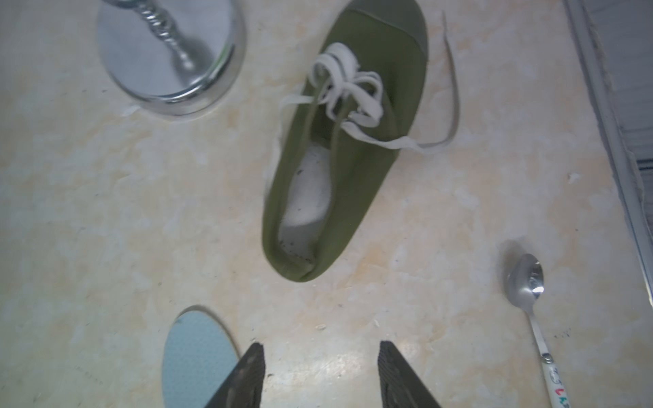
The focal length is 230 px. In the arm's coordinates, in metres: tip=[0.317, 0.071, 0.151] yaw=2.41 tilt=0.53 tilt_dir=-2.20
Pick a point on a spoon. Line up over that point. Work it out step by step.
Spoon: at (524, 279)
Going straight down, the gripper lands at: (332, 275)
Error right in the image ≈ 0.179 m
Error up in the image ≈ 0.002 m
Image right, in the arm's axes = (cos(yaw), sin(yaw)) = (cos(2.41), sin(2.41)) = (-0.744, 0.668)
Image up, in the arm's axes = (-sin(yaw), cos(yaw)) = (-0.668, -0.744)
Move = error right * image right + error up * image up = 0.179 * (-0.744, 0.668) + 0.002 * (-0.668, -0.744) = (-0.135, 0.118) m
New position = tip + move = (0.317, 0.071) + (-0.135, 0.118) = (0.182, 0.189) m
Distance to move = sqrt((-0.135)^2 + 0.118^2) = 0.179 m
Lined up to begin with (within 0.02 m)? 0.179 >= 0.02, so no
